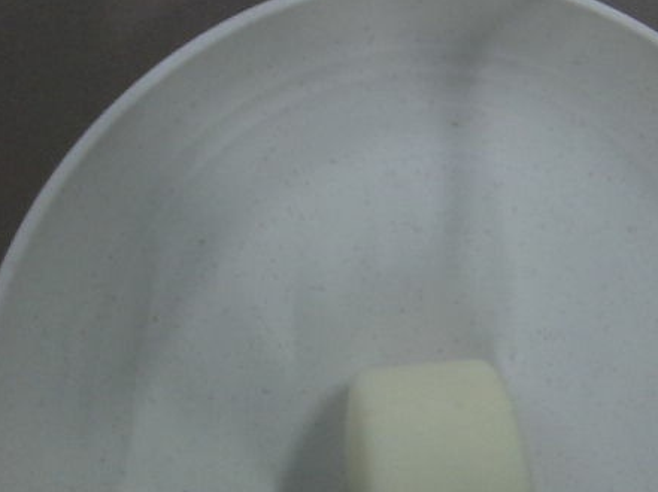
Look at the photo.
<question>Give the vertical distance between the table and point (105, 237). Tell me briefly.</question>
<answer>Measured up from the table, point (105, 237) is at 17 mm.</answer>
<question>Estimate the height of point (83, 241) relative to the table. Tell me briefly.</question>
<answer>Point (83, 241) is 20 mm above the table.</answer>
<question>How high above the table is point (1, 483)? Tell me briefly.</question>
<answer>Point (1, 483) is 21 mm above the table.</answer>
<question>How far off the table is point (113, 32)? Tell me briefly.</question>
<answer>Relative to the table, the height of point (113, 32) is 0 mm.</answer>
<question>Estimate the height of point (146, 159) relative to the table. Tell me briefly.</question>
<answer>Relative to the table, the height of point (146, 159) is 19 mm.</answer>
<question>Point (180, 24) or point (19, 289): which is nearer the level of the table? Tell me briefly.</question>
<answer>The one that's lower is point (180, 24).</answer>
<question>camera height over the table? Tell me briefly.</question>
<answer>The lens's height over the table is 173 mm.</answer>
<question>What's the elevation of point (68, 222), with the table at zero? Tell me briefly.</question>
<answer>Measured up from the table, point (68, 222) is at 24 mm.</answer>
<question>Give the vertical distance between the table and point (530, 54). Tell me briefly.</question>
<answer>Relative to the table, the height of point (530, 54) is 16 mm.</answer>
